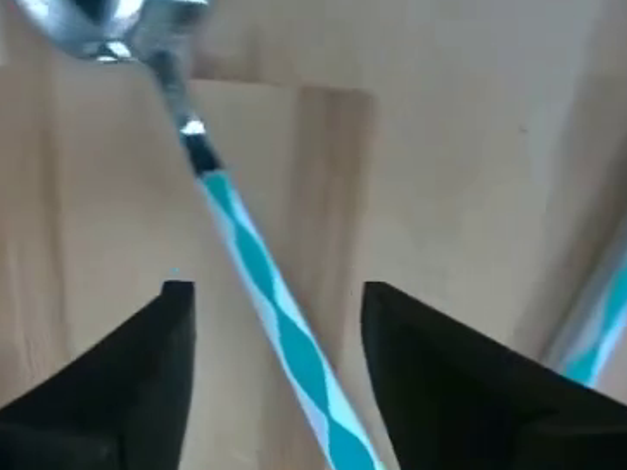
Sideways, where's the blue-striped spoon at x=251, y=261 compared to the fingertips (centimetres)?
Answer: 0.7 centimeters left
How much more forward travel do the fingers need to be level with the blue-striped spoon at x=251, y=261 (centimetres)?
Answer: Around 2.9 centimeters
